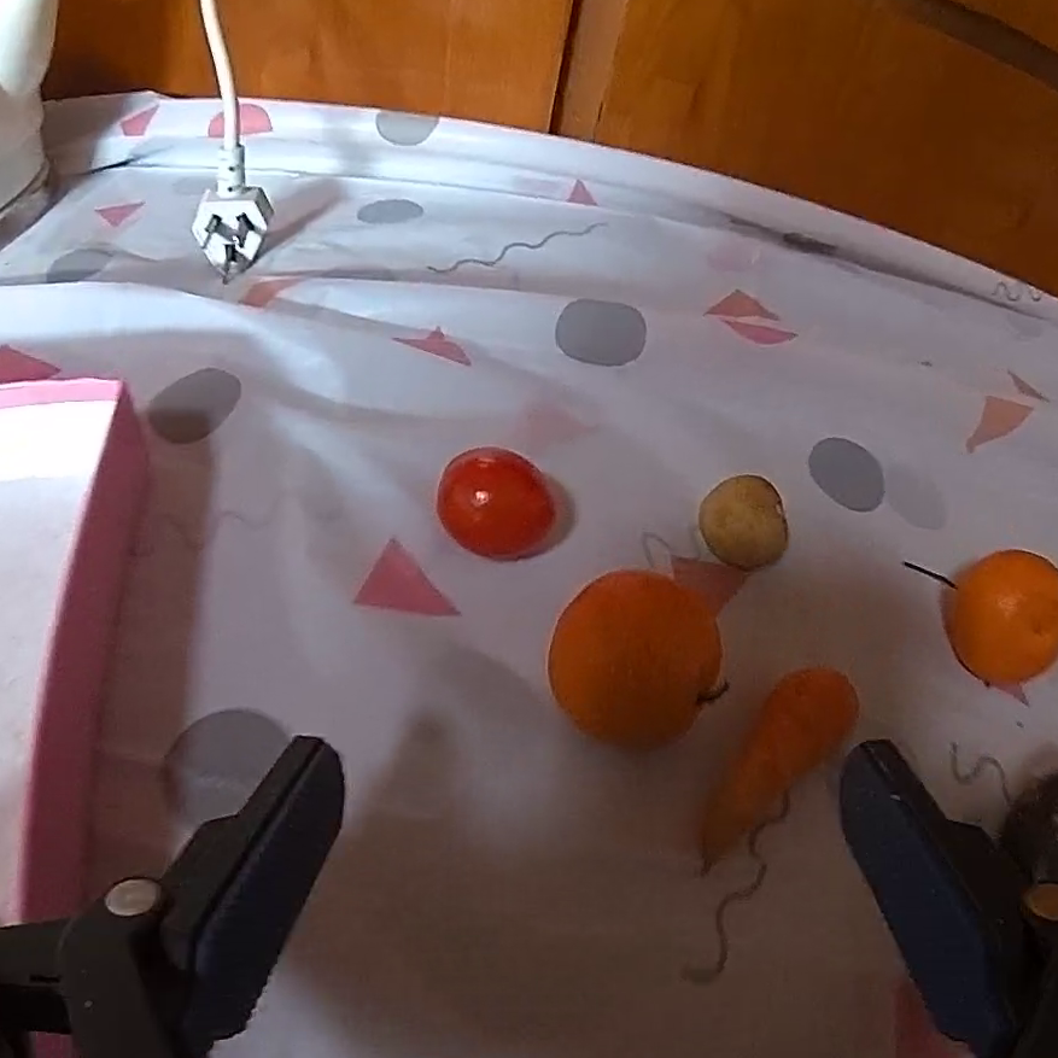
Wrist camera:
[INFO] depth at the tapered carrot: 163 mm
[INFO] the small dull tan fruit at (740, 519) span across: 24 mm
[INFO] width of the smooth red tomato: 30 mm
